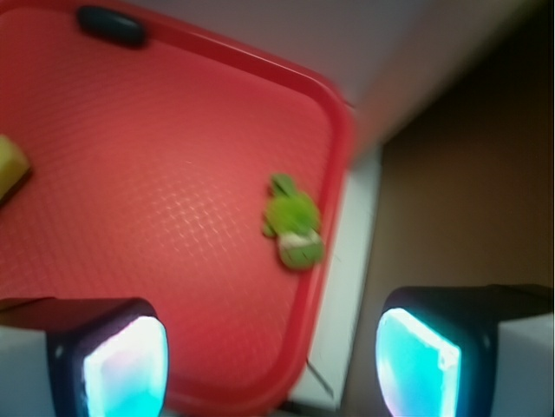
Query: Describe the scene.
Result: A small green plush-like toy lies near the edge of a red tray, with a dark rounded object at the top left and part of a yellow object at the left edge. Two gripper fingers with glowing bluish-white pads reach in from the bottom corners. A brown area is visible on the right, beyond a white edge.
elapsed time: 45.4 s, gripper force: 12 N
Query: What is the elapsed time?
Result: 45.4 s
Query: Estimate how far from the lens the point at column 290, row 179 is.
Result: 0.250 metres
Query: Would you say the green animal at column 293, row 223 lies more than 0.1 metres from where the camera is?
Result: yep
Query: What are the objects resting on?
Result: They are resting on a red tray with a textured surface.
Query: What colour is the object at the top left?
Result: Black or very dark
